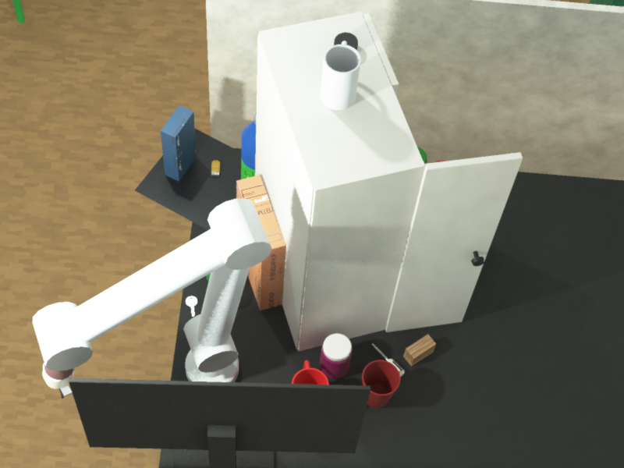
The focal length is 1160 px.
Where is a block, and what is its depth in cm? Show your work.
Location: (420, 349)
Edge pixels: (406, 358), (433, 341)
Span in the image = √((433 - 406)² + (358 - 341)²) = 32 px
Real span ≈ 7.6 cm
Distance from the camera = focal length × real span / span in the image = 1160 × 7.6 / 32 = 275.5 cm
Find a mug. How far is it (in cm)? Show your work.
Location: (340, 76)
Edge pixels: (337, 109), (344, 40)
Span in the image = √((344 - 337)² + (109 - 40)²) = 69 px
Real span ≈ 13.2 cm
Distance from the camera = focal length × real span / span in the image = 1160 × 13.2 / 69 = 221.9 cm
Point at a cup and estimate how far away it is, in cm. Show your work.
Location: (381, 381)
Edge pixels: (381, 360), (381, 406)
Span in the image = 406 - 360 = 46 px
Real span ≈ 10.3 cm
Distance from the camera = focal length × real span / span in the image = 1160 × 10.3 / 46 = 259.7 cm
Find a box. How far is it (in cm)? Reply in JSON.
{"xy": [179, 143], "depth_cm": 278.1}
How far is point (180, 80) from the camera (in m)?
4.235
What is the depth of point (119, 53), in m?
4.284
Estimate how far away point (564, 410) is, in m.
2.647
